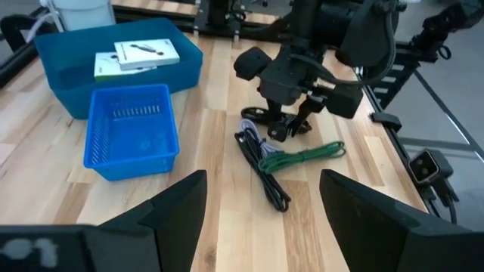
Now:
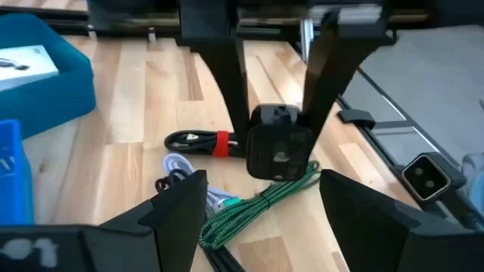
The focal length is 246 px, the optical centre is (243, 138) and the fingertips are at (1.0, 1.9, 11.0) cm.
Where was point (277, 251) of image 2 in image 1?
[303, 188]
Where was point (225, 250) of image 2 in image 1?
[271, 176]
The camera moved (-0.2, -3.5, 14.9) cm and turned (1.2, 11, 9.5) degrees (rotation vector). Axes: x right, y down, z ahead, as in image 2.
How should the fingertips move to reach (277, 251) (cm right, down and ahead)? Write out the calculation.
In image 1: (303, 188)
Lens distortion: small
With the camera's turn undone = (303, 188) rotated by (-1.2, -11, -9.5) degrees = (263, 185)
Parallax in y = 185 - 251 = -66 px
Pixels from centre = 185 - 138 = 47 px
Depth = (focal length * move down - pixels from centre * move ahead) / parallax = (246 * (-3.5) - 47 * 14.9) / (-66) = (-861 - 700.3) / (-66) = -1561.3 / (-66) = 23.7 cm
Right of the camera = (x - centre x) * depth / focal length = (277 - 243) * 23.7 / 246 = 3.3 cm
Down from the camera = (y - centre y) * depth / focal length = (251 - 138) * 23.7 / 246 = 10.9 cm
Offset = (right, down, depth) - fingertips = (3.3, 10.9, 23.7) - (1.0, 1.9, 11.0) = (2.3, 9.0, 12.7) cm
Would closing now pinch that exact spot? no
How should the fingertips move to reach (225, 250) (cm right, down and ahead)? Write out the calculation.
In image 1: (271, 176)
Lens distortion: small
With the camera's turn undone = (271, 176) rotated by (-1.2, -11, -9.5) degrees = (230, 180)
Parallax in y = 180 - 250 = -70 px
Pixels from centre = 180 - 138 = 42 px
Depth = (focal length * move down - pixels from centre * move ahead) / parallax = (246 * (-3.5) - 42 * 14.9) / (-70) = (-861 - 625.8) / (-70) = -1486.8 / (-70) = 21.2 cm
Right of the camera = (x - centre x) * depth / focal length = (225 - 243) * 21.2 / 246 = -1.6 cm
Down from the camera = (y - centre y) * depth / focal length = (250 - 138) * 21.2 / 246 = 9.7 cm
Offset = (right, down, depth) - fingertips = (-1.6, 9.7, 21.2) - (1.0, 1.9, 11.0) = (-2.6, 7.8, 10.2) cm
Would closing now pinch that exact spot? no
